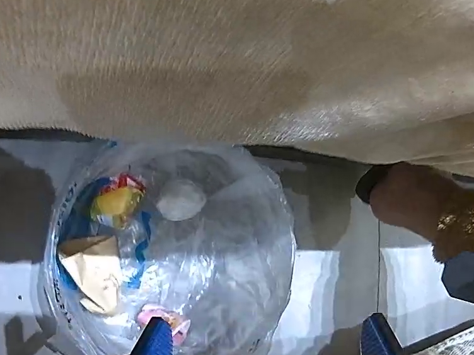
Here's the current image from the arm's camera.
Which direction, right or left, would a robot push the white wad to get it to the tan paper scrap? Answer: Left
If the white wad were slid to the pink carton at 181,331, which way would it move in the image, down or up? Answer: Down
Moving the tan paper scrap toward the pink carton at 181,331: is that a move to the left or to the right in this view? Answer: Right
